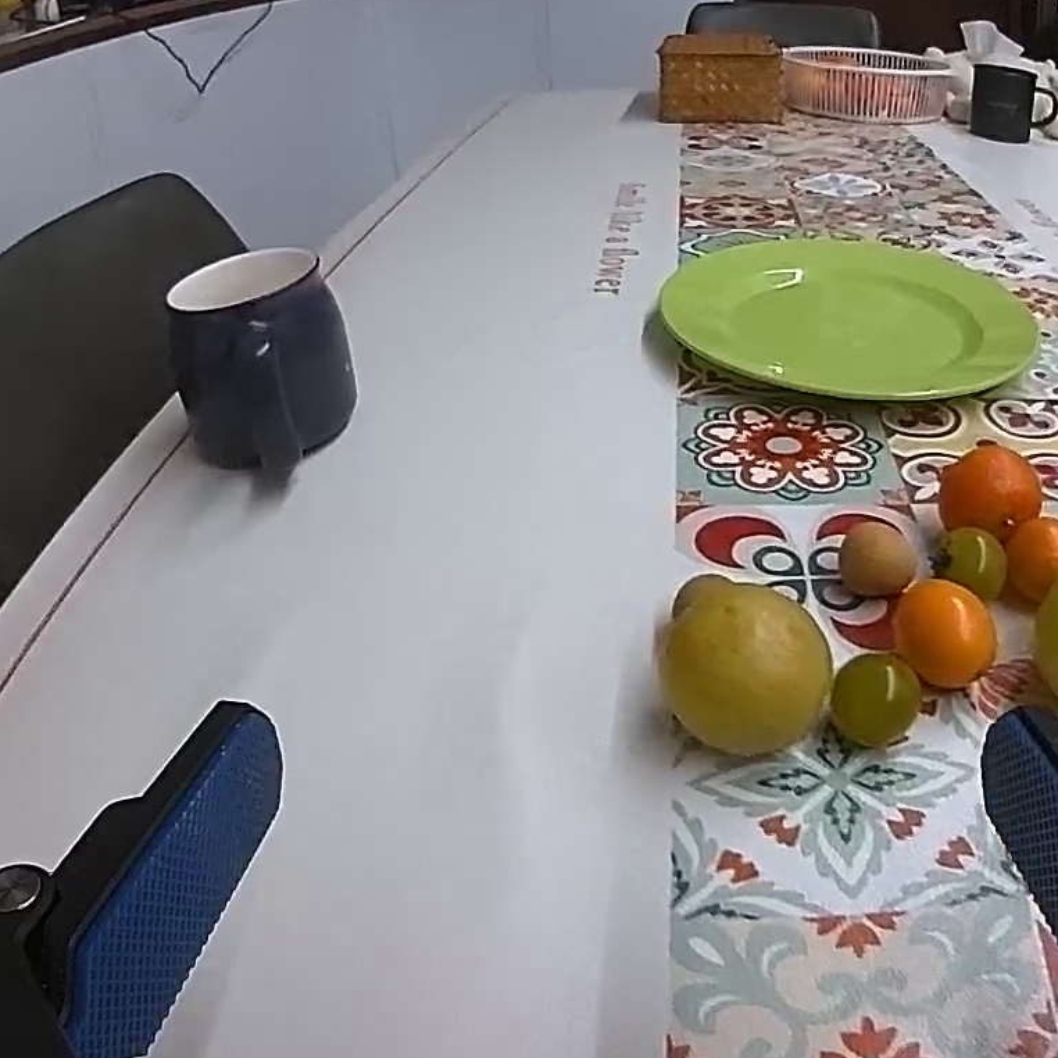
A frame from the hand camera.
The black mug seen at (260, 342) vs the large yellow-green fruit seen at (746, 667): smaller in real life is the large yellow-green fruit.
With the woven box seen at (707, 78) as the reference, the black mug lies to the left in the picture.
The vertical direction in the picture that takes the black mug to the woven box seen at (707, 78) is up.
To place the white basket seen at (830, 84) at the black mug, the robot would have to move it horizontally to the left in the image.
